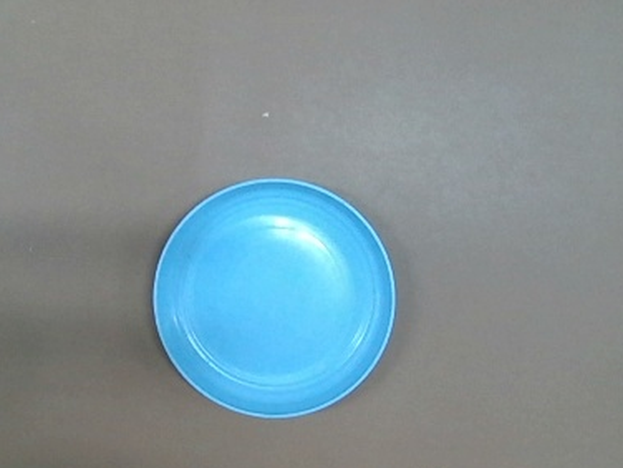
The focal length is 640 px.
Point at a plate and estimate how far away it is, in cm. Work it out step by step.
Pixel: (274, 277)
Edge pixels: (154, 298), (395, 298)
Apparent size = 395 - 154 = 241 px
True size ~ 19.7 cm
Distance from the camera = focal length * true size / apparent size = 640 * 19.7 / 241 = 52.3 cm
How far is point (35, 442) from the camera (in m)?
0.569
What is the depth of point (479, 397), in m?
0.549
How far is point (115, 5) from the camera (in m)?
0.529
